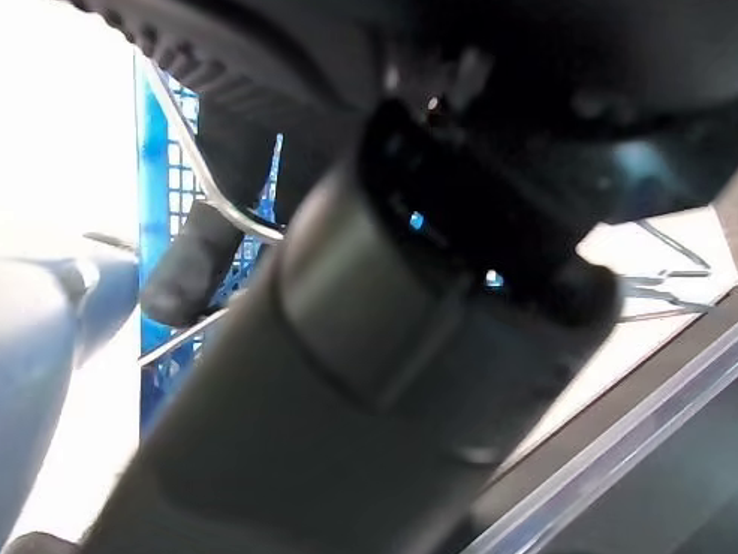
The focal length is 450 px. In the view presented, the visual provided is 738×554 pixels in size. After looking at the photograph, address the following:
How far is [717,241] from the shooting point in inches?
27.14

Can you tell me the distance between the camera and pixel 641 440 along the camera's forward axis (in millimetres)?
505

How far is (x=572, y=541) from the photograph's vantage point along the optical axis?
469mm

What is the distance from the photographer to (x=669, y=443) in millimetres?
501

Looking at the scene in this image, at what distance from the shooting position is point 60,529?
1.554ft

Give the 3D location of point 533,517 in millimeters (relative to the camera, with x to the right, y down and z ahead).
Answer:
(190, 276, 488)

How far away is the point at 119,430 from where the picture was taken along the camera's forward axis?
1.577 feet

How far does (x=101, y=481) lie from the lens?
47.8cm

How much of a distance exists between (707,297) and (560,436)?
0.348m

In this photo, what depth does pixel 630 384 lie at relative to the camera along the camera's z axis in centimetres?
61.1

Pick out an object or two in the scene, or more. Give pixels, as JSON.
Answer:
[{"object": "blue mesh", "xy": [165, 205]}]

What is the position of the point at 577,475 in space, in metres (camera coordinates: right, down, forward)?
(0.250, 0.237, 0.509)
